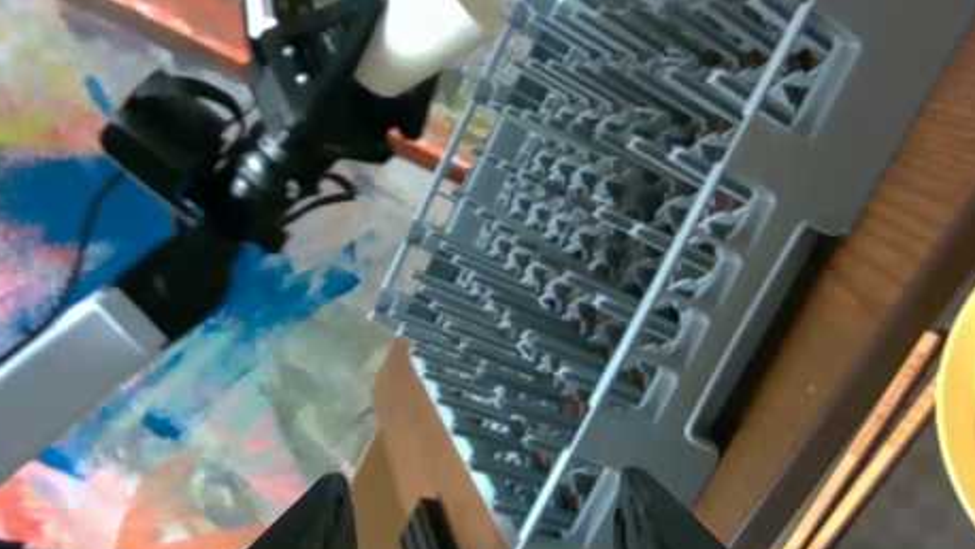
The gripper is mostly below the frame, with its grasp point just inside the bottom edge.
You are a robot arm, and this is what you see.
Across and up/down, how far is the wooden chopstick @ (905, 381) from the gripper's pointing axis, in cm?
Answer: Right 21.5 cm, then down 11.9 cm.
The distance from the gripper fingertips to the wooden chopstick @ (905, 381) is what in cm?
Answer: 32.9 cm.
